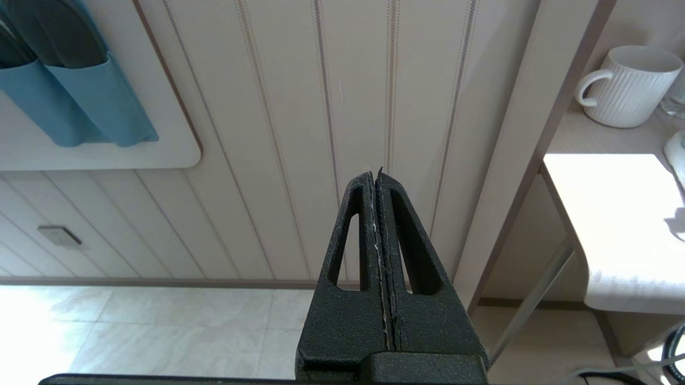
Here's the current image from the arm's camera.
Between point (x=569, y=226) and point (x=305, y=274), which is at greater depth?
Point (x=305, y=274)
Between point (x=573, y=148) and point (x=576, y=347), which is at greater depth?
Point (x=576, y=347)
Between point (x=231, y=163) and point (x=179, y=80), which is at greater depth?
Point (x=231, y=163)
